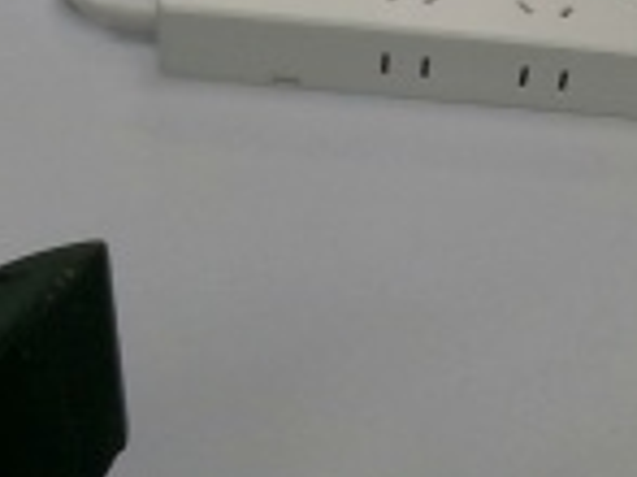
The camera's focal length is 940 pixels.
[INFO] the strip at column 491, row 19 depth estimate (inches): 11.4
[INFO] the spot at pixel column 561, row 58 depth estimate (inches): 11.2
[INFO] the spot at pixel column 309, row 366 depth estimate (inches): 8.5
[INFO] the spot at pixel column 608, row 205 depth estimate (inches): 10.3
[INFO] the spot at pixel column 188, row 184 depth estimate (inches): 10.4
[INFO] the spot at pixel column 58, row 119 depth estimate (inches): 11.2
